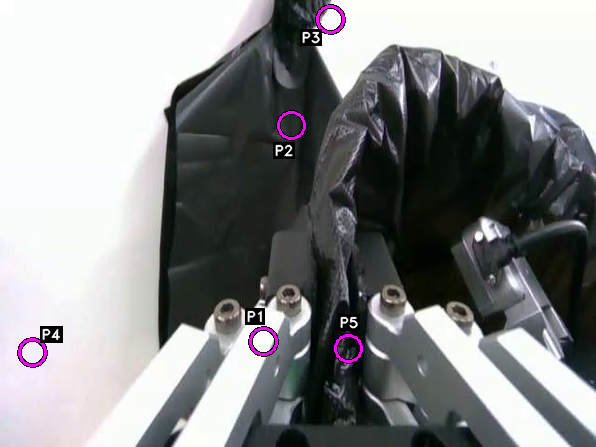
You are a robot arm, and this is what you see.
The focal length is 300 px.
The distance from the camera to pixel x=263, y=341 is 7.5 cm.
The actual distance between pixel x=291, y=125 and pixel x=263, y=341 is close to 37.8 cm.
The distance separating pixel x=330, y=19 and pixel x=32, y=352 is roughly 50.1 cm.
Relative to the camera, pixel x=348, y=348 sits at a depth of 9.5 cm.
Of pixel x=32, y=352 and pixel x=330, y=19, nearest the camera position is pixel x=32, y=352.
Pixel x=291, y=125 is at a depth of 43.0 cm.
